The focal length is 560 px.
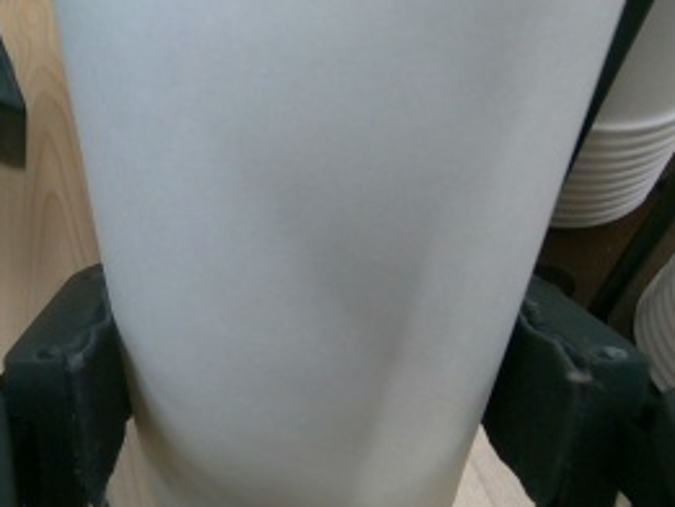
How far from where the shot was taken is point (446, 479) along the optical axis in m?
0.086

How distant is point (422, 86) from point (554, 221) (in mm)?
191

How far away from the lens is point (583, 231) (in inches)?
9.01

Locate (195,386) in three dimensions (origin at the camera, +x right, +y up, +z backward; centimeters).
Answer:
(-1.8, -1.7, -6.8)

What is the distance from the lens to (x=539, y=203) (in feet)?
0.213

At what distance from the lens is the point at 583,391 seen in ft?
0.241

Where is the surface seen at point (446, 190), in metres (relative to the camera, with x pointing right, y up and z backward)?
(0.010, 0.006, -0.056)

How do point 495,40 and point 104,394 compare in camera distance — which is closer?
point 495,40

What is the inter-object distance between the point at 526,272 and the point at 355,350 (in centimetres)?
2.4

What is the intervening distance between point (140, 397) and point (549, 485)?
5.7 cm

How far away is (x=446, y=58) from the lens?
0.049 m

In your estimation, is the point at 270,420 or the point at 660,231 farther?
the point at 660,231

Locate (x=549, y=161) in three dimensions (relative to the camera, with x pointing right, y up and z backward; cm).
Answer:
(2.1, 0.9, -6.2)

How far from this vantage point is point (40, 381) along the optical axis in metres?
0.064

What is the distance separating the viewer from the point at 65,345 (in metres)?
0.068

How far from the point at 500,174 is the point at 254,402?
0.123ft

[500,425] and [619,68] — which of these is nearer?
[500,425]

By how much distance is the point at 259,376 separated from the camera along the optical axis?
0.065 meters

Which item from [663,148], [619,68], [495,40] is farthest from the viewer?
[663,148]

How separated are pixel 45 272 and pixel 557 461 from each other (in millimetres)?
226

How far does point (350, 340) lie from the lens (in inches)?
2.46

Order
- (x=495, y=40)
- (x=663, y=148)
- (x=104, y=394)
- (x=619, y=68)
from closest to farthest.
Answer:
(x=495, y=40) → (x=104, y=394) → (x=619, y=68) → (x=663, y=148)

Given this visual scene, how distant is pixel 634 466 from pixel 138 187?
0.067 meters
